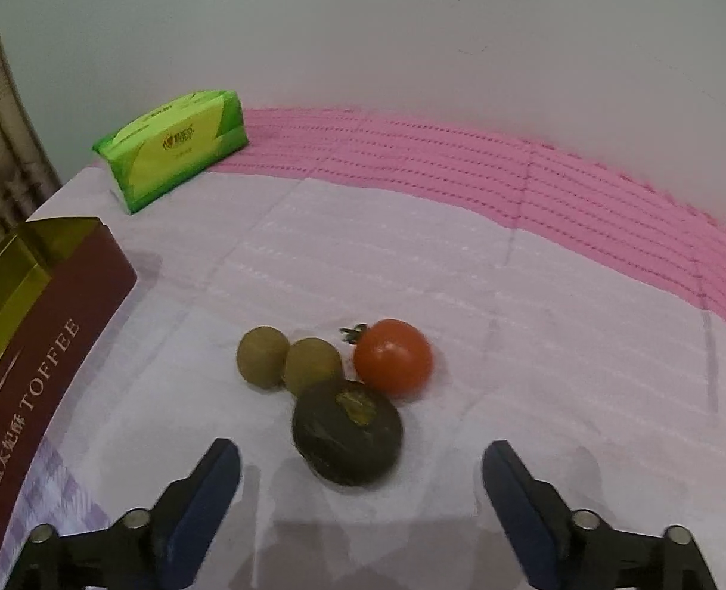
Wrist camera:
whats closer to the camera point [574, 120] or point [385, 371]
Point [385, 371]

whats closer to the camera point [431, 162] or point [385, 238]
Point [385, 238]

whats closer to the camera point [428, 441] or point [542, 82]
Point [428, 441]

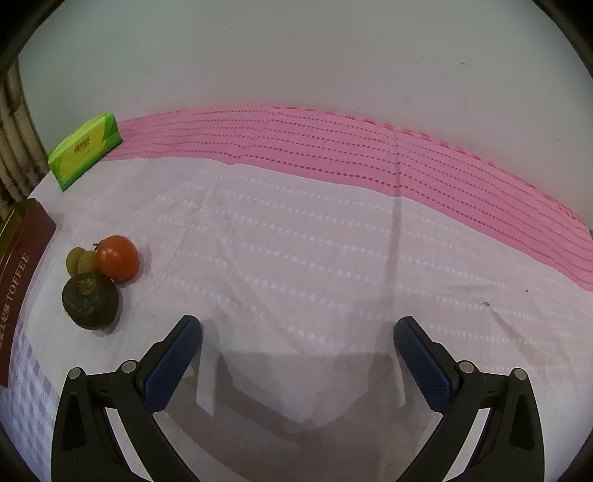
whats closer to the camera point [432, 278] or point [338, 175]
Point [432, 278]

whats closer to the camera point [360, 213] or point [356, 84]
Point [360, 213]

whats closer to the camera point [288, 294] or point [448, 143]
Point [288, 294]

